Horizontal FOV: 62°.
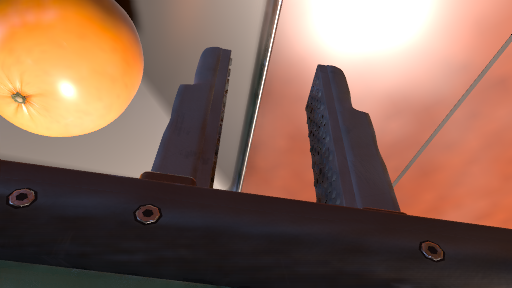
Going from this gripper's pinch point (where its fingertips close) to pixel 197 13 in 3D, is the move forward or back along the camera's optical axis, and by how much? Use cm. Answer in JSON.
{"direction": "forward", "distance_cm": 6.7}

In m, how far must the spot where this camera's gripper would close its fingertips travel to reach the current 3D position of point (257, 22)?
0.081

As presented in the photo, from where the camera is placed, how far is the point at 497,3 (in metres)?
0.225

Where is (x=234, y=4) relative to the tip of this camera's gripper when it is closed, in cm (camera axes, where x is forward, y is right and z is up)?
(6.3, -1.7, 4.9)

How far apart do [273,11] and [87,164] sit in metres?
0.170

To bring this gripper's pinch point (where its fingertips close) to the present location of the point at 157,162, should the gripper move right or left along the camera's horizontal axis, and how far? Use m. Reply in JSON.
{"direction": "left", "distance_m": 0.029}

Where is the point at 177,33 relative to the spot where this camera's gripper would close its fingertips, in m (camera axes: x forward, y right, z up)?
(0.074, -0.049, 0.037)

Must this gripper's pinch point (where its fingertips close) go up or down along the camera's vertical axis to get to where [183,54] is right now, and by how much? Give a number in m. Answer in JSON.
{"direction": "up", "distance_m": 0.027}

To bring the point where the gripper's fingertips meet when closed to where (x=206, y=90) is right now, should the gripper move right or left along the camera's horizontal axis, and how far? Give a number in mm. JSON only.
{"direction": "left", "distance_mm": 20}

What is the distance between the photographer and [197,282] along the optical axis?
6.6 centimetres

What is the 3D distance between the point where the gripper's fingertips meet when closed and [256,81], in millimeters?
91

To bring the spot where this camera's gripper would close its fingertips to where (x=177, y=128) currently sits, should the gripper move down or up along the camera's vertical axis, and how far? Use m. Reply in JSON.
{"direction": "down", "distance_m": 0.021}

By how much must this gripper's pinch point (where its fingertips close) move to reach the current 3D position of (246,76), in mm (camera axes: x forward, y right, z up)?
(90, -11, 15)

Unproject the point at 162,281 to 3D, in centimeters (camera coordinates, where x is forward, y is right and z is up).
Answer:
(6.4, -1.4, -2.1)

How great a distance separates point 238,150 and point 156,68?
0.252ft

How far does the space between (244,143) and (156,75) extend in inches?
2.79

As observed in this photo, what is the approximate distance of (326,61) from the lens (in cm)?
24.9

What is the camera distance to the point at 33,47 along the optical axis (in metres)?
0.169

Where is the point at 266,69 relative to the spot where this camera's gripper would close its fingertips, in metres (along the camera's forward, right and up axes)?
(0.073, 0.000, 0.017)

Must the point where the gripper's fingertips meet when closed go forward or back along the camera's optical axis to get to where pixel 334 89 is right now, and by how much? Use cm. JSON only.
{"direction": "back", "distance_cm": 2.0}
